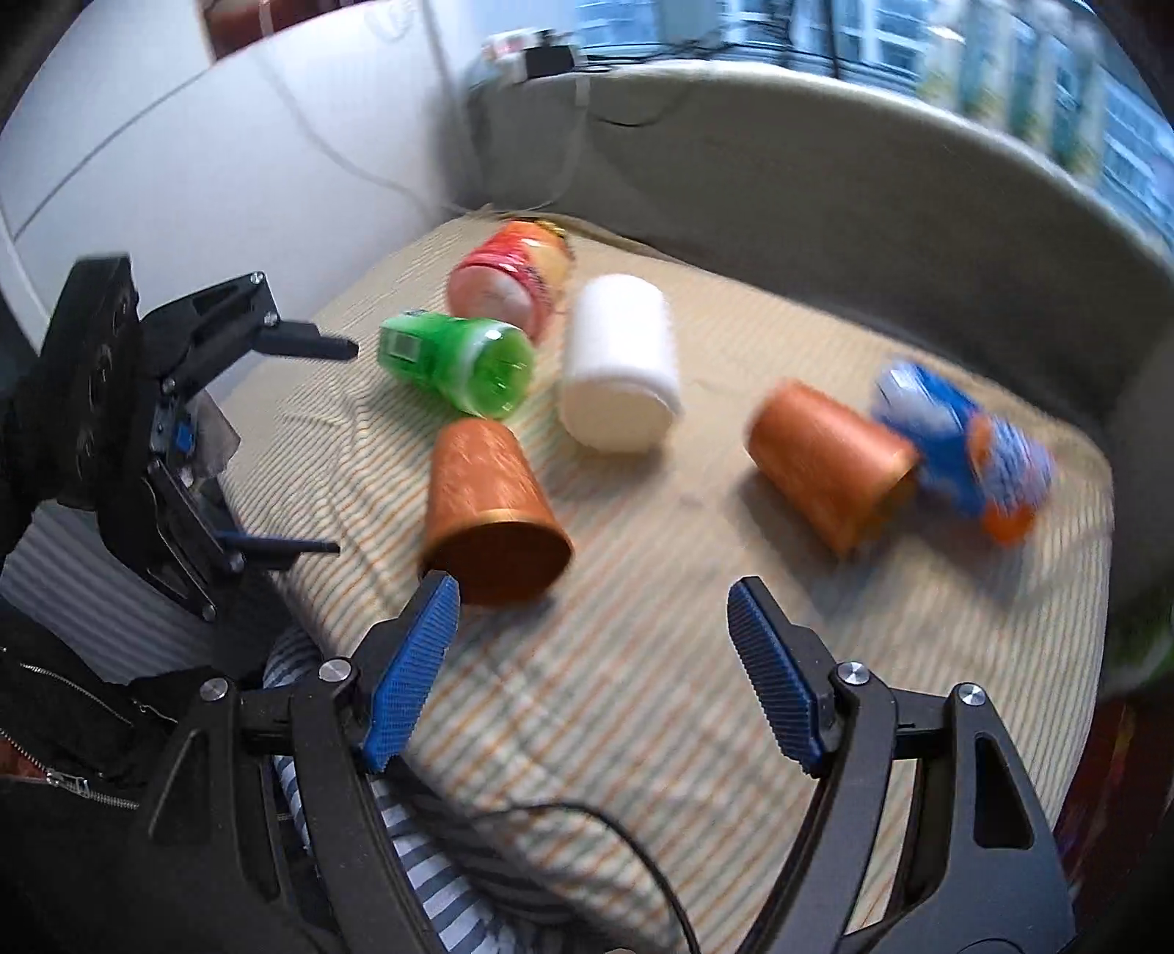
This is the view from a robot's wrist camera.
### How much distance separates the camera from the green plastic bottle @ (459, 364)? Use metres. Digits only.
0.265

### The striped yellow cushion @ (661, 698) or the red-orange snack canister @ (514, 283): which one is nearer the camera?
striped yellow cushion

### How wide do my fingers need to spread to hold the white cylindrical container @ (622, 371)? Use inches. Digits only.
2.5

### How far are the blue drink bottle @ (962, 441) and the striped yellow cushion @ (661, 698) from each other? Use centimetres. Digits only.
19.8

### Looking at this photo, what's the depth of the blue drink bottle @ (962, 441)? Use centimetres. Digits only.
17.5

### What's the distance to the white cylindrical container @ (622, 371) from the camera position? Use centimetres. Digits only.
22.4

